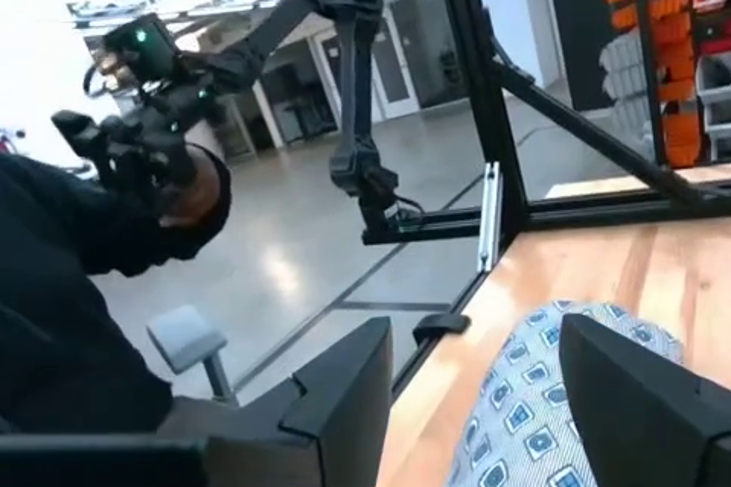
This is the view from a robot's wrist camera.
[request] From the wrist cam's point of view, where is the pouch at [549, 416] relative to the gripper's aim, horizontally and vertically?
[reply] right: 6 cm, down: 13 cm
[request] What is the depth gap between the gripper fingertips and the pouch at [549, 416], along the approach direction only?
[reply] 14 cm
